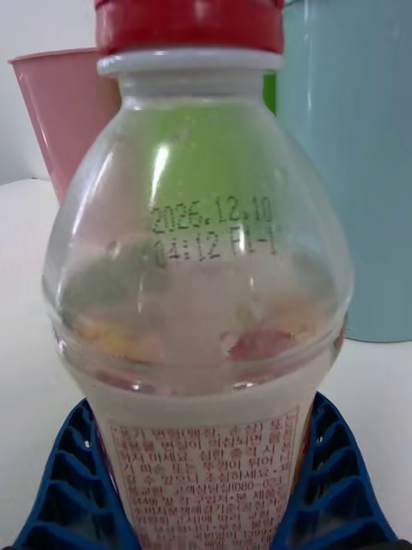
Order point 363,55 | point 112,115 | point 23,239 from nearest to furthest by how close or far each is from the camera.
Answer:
1. point 363,55
2. point 112,115
3. point 23,239

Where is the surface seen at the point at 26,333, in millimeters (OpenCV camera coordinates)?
(-160, 50, 305)

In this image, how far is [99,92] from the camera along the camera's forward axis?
0.344 metres

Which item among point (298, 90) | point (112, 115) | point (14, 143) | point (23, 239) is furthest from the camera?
point (14, 143)

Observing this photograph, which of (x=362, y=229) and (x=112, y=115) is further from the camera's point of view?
(x=112, y=115)

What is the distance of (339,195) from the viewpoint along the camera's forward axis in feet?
0.691

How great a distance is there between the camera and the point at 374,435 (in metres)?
0.191

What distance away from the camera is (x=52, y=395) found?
0.782ft

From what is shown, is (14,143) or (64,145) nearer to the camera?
(64,145)

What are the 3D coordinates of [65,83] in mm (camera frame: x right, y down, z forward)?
(-138, -195, 335)

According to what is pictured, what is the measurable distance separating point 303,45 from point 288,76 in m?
0.020

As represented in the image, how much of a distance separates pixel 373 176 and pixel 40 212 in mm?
579

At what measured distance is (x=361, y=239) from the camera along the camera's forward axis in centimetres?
21.7

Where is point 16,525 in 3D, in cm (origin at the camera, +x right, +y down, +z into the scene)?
(-9.3, 12.4, 16.7)

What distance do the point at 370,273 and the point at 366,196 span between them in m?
0.054

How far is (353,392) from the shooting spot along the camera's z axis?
218 mm

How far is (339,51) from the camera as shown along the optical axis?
0.175 meters

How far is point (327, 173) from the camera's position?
0.210 meters

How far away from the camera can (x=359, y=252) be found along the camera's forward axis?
0.726 ft

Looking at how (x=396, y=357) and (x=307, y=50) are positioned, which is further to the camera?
(x=396, y=357)

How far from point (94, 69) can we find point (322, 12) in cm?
24.3

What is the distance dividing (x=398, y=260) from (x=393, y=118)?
0.286 ft

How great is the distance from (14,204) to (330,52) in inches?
26.27
